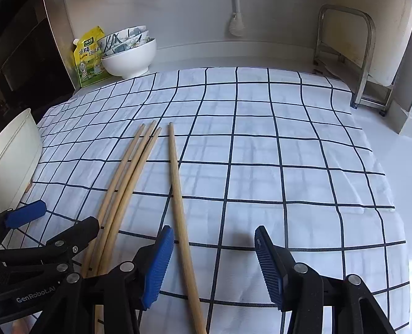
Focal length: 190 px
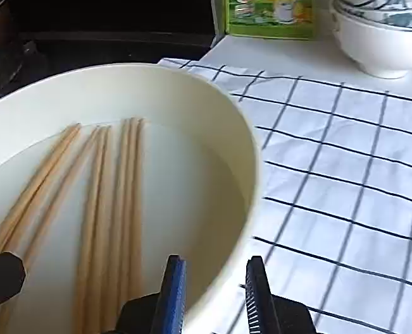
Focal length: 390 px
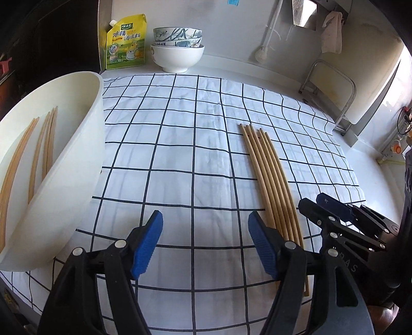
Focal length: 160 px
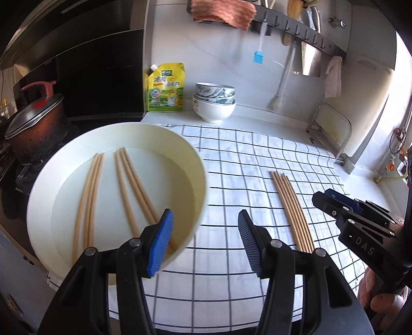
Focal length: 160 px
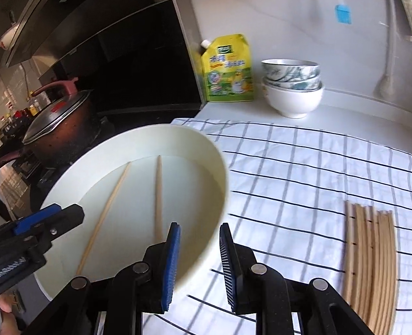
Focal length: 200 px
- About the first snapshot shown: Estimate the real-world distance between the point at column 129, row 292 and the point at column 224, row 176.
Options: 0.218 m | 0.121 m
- 0.121 m
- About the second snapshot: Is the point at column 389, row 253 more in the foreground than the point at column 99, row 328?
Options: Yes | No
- No
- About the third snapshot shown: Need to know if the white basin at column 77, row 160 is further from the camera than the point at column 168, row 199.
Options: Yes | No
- No
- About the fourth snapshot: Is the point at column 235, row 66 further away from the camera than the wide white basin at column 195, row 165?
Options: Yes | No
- Yes
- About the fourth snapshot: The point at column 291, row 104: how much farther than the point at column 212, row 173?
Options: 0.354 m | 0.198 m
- 0.198 m
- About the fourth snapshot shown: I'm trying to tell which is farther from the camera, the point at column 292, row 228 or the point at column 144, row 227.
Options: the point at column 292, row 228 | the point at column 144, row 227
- the point at column 292, row 228
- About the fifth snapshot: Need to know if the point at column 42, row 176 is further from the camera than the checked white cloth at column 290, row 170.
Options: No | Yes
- Yes
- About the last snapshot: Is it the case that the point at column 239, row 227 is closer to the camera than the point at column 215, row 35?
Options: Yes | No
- Yes
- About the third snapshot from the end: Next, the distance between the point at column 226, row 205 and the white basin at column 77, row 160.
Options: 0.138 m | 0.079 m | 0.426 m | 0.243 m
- 0.138 m
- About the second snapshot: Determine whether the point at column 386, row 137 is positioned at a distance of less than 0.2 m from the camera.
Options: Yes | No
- No
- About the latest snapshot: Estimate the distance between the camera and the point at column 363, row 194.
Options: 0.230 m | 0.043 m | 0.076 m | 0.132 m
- 0.230 m
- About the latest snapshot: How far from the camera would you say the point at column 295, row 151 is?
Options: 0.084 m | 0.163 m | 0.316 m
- 0.316 m
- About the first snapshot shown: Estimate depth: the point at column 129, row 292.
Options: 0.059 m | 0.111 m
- 0.059 m
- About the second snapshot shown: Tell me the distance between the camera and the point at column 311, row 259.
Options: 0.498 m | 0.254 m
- 0.254 m
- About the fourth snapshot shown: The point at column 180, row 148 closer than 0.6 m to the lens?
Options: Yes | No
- Yes
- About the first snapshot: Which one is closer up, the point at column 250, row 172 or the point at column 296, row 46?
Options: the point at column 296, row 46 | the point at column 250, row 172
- the point at column 250, row 172
